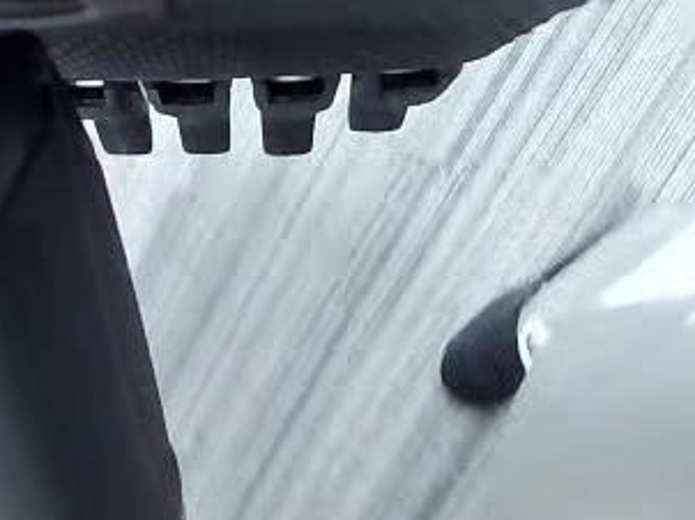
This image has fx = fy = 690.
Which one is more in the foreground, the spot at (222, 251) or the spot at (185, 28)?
the spot at (185, 28)
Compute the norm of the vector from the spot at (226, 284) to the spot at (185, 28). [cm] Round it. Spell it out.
sixty-one centimetres
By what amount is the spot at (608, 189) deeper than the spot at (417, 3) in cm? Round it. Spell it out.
fifty-two centimetres
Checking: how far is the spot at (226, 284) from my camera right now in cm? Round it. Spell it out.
sixty-seven centimetres
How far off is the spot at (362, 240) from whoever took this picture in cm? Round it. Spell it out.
sixty-three centimetres
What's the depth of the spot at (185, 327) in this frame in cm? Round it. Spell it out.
sixty-eight centimetres
